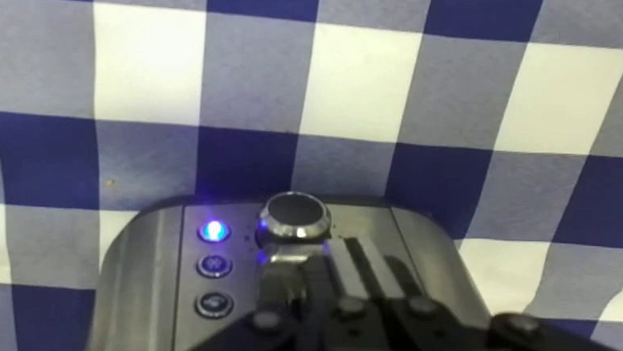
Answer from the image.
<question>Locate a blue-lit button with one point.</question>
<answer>(214, 230)</answer>
